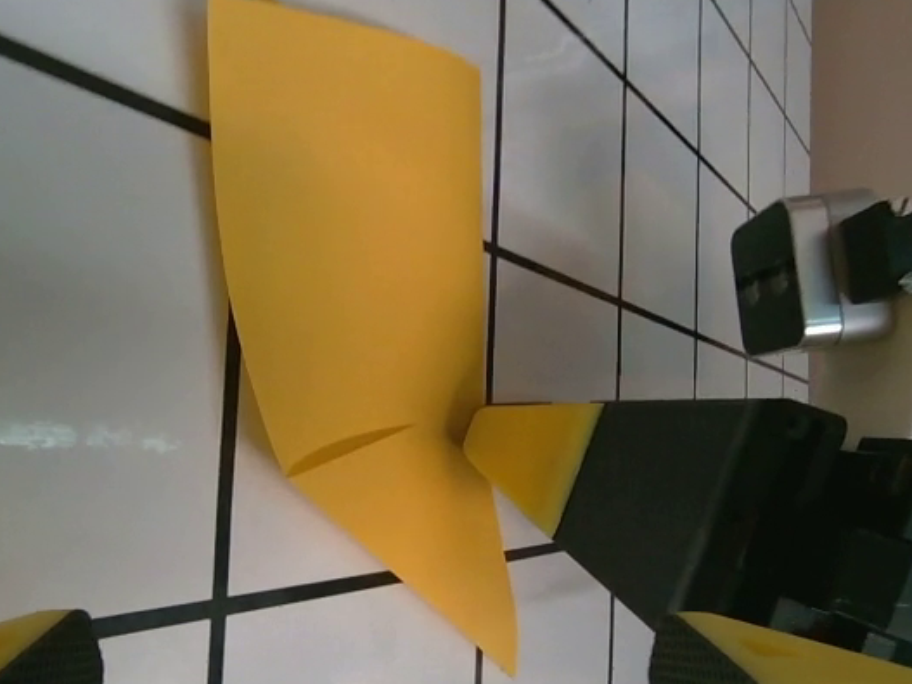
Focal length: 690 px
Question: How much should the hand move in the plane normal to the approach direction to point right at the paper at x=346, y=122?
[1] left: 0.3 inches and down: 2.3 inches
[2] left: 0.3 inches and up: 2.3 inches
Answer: 2

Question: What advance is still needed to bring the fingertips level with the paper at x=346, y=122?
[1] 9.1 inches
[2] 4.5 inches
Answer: 2

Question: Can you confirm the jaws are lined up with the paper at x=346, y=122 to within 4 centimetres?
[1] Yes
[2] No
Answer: 2

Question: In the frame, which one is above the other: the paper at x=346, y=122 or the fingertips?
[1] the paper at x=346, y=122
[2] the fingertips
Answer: 1

